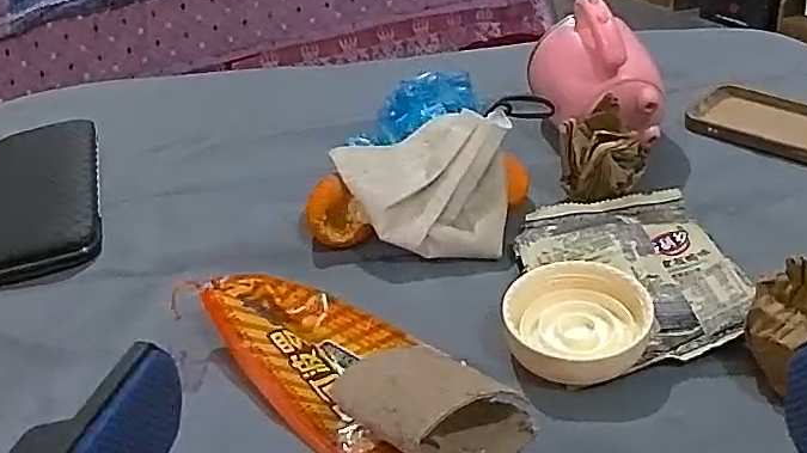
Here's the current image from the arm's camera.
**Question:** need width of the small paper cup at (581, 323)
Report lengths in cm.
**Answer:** 6.0

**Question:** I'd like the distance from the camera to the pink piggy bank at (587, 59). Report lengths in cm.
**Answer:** 43.4

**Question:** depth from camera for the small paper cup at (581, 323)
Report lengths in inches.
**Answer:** 11.7

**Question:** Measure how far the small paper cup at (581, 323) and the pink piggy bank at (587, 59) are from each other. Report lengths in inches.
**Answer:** 7.3

